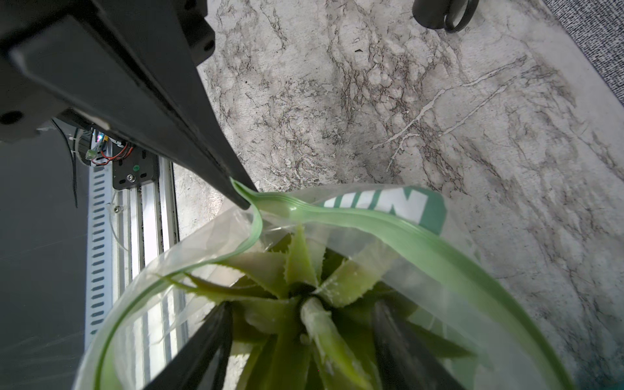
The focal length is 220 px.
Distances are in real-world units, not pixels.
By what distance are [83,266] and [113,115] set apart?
0.393 meters

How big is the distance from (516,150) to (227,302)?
17.48 inches

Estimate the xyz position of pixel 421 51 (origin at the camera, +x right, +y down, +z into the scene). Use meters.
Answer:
(0.210, -0.231, 0.392)

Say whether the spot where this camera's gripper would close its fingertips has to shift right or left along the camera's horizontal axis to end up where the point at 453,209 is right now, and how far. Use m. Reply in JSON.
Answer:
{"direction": "right", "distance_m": 0.216}

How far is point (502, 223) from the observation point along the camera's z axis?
1.009 feet

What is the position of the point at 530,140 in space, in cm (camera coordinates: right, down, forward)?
(34.9, -6.9, 33.6)

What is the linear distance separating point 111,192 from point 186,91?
1.249ft

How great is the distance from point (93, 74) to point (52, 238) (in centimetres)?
44.0

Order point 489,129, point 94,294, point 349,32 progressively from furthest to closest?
point 349,32, point 489,129, point 94,294

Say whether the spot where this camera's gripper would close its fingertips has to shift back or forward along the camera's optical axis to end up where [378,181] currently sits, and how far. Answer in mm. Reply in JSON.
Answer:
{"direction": "forward", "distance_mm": 240}

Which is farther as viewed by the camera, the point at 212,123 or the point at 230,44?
the point at 230,44

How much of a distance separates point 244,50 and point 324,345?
0.466m

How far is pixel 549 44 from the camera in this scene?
1.238 feet

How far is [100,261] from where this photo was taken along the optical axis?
12.86 inches

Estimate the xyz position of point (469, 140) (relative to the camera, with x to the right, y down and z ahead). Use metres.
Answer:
(0.261, -0.072, 0.343)

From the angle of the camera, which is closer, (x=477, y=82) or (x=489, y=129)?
(x=489, y=129)

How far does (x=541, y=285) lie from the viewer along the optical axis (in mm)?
284

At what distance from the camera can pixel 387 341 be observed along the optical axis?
7.9 centimetres

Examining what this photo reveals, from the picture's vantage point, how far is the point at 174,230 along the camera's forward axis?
33.4 centimetres

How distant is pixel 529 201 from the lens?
0.313m

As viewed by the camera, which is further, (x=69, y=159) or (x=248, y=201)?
(x=69, y=159)

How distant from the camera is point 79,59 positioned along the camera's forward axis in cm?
6.5

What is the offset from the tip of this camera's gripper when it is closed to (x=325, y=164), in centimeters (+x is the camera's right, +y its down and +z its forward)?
(3.3, -8.8, 25.3)

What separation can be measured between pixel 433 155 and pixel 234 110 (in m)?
0.336

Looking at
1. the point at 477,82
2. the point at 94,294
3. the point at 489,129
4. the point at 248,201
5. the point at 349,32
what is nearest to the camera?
the point at 248,201

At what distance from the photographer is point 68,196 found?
1.161 ft

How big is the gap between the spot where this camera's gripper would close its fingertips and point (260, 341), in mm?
23
